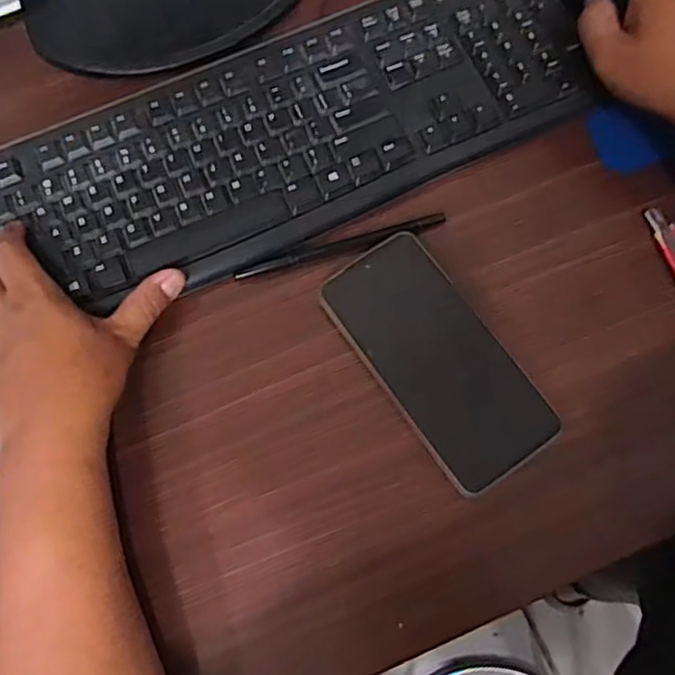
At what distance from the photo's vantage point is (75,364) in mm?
359

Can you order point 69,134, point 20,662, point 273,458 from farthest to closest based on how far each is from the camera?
point 69,134
point 273,458
point 20,662

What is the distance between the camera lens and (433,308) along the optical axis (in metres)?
0.411

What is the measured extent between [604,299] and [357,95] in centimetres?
22.1

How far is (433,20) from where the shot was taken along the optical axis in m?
0.467

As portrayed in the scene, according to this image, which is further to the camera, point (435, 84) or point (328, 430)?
point (435, 84)

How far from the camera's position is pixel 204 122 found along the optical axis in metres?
0.451

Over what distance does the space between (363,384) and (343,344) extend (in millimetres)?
29

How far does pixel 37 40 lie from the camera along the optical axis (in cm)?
49.1

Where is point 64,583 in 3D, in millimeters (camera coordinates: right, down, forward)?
(-139, 125, 324)

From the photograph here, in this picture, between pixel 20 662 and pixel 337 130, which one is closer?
pixel 20 662

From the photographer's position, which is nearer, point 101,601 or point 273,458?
point 101,601

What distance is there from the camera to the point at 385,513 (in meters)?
0.392

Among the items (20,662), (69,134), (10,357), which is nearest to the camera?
(20,662)

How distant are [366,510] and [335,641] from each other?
7.5cm

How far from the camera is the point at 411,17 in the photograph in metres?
0.469

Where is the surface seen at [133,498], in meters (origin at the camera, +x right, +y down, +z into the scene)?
(-0.128, 0.100, 0.399)

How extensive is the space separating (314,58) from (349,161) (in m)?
0.089

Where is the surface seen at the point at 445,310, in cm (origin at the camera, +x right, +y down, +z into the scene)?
(6.9, -1.7, 41.1)

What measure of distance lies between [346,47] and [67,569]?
38.5 centimetres

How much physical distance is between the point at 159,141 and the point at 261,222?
9.6 centimetres

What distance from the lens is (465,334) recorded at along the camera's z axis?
407mm

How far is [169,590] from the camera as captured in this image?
0.383 m
